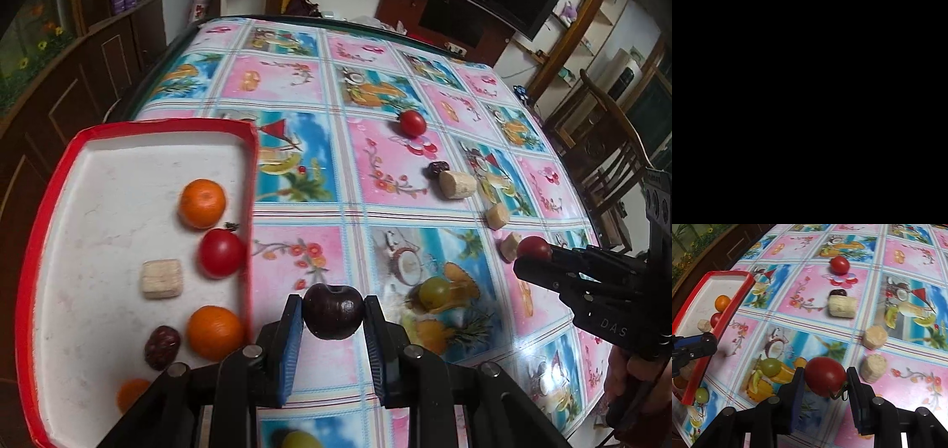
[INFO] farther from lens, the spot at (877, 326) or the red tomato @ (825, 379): the spot at (877, 326)
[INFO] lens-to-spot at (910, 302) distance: 0.190m
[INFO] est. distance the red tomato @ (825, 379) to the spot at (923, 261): 0.305m
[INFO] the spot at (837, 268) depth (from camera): 0.235m
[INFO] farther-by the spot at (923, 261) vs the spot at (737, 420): 0.152m
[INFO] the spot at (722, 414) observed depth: 0.066m
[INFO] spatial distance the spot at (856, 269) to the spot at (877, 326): 0.135m
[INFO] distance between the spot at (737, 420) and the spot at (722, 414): 0.009m
